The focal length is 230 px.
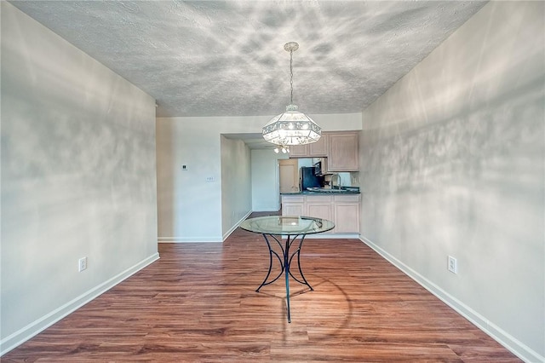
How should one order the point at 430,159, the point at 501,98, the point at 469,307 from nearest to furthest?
the point at 501,98 → the point at 469,307 → the point at 430,159

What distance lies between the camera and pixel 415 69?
250 centimetres

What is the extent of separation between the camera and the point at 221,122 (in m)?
4.34

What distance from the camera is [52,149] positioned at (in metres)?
1.89

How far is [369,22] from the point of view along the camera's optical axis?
69.9 inches

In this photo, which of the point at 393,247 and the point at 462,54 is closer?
the point at 462,54

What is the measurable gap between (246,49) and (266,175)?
632 cm

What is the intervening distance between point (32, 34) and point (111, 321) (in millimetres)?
2288

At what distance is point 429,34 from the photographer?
1.95 metres

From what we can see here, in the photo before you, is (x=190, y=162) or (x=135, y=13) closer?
(x=135, y=13)

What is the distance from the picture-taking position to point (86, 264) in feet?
7.21

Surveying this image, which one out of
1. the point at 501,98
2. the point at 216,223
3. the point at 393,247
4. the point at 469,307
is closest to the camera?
the point at 501,98

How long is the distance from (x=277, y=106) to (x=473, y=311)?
3.31 metres

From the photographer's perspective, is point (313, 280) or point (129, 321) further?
point (313, 280)

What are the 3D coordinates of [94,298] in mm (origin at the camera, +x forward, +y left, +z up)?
(2250, 1718, -1128)

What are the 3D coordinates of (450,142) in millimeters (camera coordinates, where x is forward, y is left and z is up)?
(2014, -1538, 334)

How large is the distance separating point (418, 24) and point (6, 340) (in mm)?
3685

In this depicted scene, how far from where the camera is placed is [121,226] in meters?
2.68

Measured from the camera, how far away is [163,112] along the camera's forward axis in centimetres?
399

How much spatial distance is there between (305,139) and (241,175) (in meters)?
4.14

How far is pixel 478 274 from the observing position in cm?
175

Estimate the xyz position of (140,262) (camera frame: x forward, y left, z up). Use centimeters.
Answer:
(300, 169, -105)

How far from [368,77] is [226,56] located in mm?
1649
